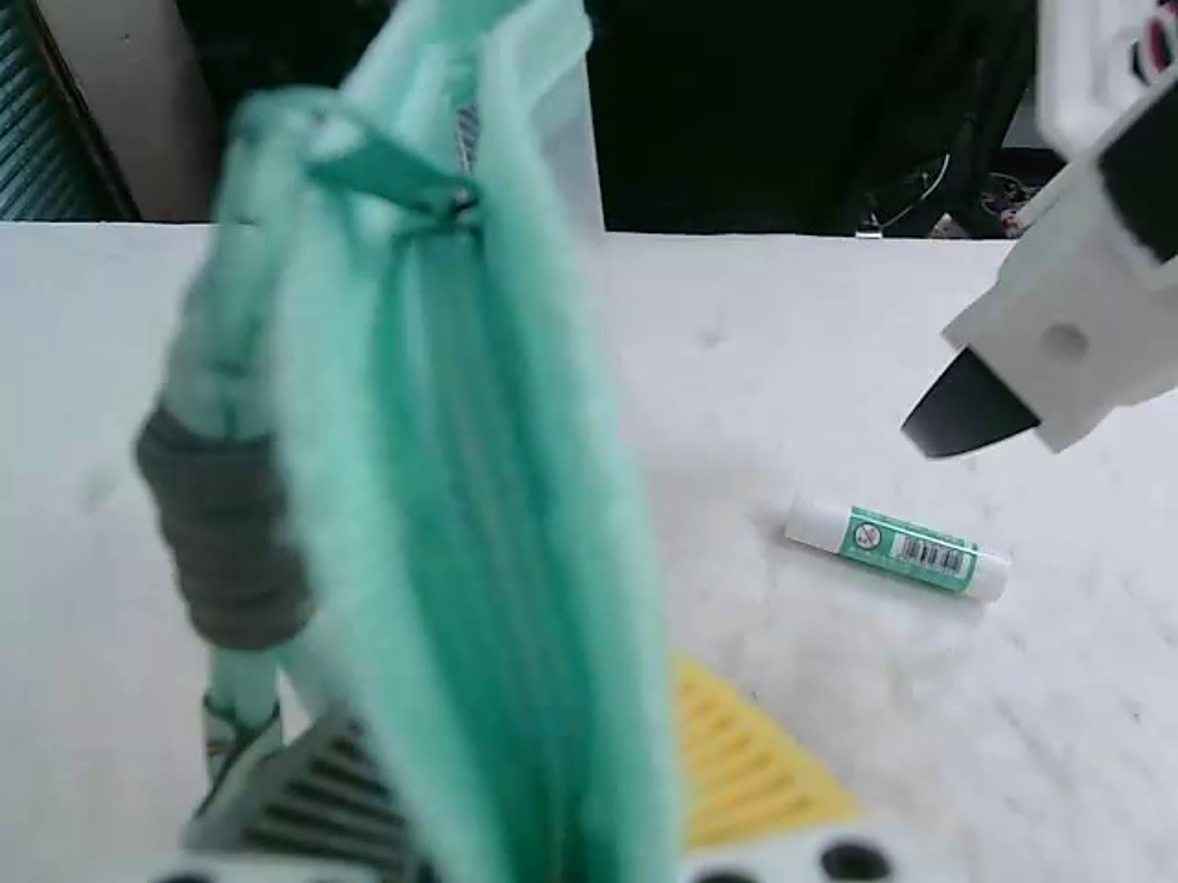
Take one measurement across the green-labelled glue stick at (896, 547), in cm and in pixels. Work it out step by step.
True size ≈ 1.9 cm
Edges: (889, 571), (905, 523)
Size in pixels = √((905 − 889)² + (571 − 523)²) = 51 px
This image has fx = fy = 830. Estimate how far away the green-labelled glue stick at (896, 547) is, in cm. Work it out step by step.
Distance from the camera = focal length × true size ÷ size in pixels = 830 × 1.9 ÷ 51 = 30.9 cm
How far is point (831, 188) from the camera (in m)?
0.69
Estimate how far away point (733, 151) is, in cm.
63.0
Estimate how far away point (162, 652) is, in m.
0.28
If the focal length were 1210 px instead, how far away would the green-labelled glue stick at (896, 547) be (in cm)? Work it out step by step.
Distance from the camera = focal length × true size ÷ size in pixels = 1210 × 1.9 ÷ 51 = 45.1 cm
